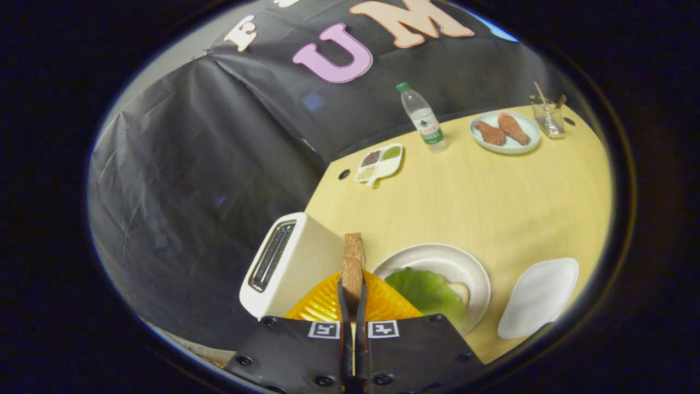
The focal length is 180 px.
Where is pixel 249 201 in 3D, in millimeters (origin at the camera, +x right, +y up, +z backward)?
(-475, 15, -708)

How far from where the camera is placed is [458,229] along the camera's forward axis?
275mm

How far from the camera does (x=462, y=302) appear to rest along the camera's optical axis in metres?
0.171

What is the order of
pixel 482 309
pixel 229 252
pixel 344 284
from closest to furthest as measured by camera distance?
pixel 344 284
pixel 482 309
pixel 229 252

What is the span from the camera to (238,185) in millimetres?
673

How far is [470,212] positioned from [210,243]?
860 millimetres

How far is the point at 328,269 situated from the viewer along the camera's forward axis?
0.284 m

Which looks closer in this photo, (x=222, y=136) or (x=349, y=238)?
(x=349, y=238)

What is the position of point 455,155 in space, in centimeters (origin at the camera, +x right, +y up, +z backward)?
(25.3, 14.0, -38.8)

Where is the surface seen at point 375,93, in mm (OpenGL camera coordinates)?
(77, 480, -553)

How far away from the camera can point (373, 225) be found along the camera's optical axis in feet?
1.321

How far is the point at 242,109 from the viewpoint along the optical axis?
2.031ft

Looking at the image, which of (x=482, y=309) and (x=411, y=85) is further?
(x=411, y=85)

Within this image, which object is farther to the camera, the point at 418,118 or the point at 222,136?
the point at 222,136

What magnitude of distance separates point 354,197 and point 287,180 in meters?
0.471

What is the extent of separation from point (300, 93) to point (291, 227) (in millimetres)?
691

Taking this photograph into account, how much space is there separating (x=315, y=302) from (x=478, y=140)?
47.5 centimetres

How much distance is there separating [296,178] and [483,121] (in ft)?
2.757

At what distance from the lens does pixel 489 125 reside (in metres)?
0.334

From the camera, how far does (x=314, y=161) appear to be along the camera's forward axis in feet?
2.983

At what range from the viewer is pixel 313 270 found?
10.23 inches

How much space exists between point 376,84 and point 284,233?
0.636 meters

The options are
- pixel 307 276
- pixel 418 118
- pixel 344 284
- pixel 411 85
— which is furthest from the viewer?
pixel 411 85
